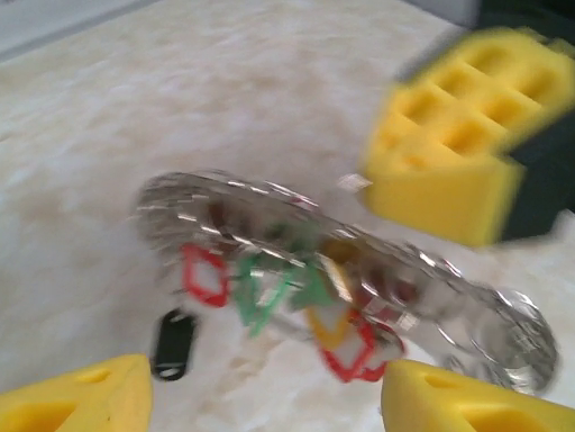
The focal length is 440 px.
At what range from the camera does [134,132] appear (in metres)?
0.436

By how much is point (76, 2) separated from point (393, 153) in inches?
22.70

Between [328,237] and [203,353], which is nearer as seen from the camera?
[328,237]

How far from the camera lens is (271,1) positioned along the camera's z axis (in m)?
0.647

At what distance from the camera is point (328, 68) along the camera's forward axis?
556 millimetres

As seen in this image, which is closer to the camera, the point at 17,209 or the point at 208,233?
the point at 208,233

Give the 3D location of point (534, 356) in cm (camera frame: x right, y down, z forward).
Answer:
(8.3, 4.7, 15.2)

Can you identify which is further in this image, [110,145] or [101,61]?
[101,61]

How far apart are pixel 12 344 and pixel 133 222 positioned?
5.02 inches

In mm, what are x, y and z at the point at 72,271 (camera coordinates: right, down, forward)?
(-166, 43, 332)

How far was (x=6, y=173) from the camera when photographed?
1.248 ft

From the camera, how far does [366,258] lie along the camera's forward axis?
0.144 metres

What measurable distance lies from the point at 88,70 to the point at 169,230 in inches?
16.03

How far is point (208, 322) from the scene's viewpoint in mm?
324

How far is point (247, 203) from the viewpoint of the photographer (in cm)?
14.8

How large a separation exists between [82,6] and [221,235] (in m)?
0.545

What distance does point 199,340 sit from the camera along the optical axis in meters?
0.314

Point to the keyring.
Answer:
(249, 219)
